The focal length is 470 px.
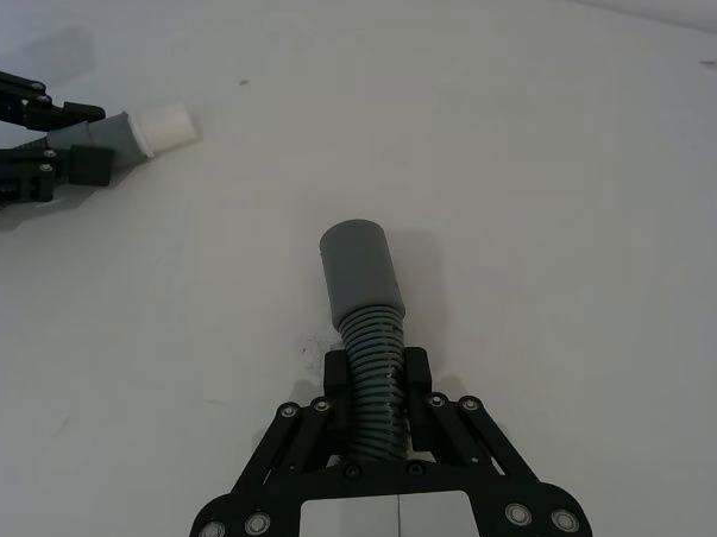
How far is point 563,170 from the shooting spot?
8.40 inches

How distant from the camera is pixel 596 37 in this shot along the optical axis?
10.15 inches

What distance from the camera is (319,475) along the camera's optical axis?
0.115m

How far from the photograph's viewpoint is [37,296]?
199mm

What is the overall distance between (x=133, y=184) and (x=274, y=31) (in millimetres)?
121

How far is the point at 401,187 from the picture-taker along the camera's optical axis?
0.215 metres

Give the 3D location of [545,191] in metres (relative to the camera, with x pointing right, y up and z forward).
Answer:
(0.084, 0.034, 0.209)

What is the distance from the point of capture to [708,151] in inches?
8.55

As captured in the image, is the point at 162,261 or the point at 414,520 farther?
the point at 162,261

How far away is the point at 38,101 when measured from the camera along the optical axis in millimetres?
218

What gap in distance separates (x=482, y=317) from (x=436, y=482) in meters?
0.085

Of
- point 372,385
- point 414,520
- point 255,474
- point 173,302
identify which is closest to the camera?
point 414,520

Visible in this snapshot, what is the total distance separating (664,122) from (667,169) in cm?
3.0

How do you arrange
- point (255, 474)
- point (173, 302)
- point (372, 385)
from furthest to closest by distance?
point (173, 302)
point (372, 385)
point (255, 474)

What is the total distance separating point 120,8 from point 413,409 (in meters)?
0.303

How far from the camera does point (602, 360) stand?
0.174 meters

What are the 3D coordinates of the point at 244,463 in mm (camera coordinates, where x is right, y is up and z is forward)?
(-39, -67, 160)

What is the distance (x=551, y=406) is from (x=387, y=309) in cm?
6.9

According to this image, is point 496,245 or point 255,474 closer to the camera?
point 255,474

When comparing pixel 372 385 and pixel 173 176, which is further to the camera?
pixel 173 176

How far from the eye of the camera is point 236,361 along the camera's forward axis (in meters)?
0.179

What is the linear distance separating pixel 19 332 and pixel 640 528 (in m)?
0.241

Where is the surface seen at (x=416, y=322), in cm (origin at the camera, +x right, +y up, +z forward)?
(2.3, -2.1, 18.5)
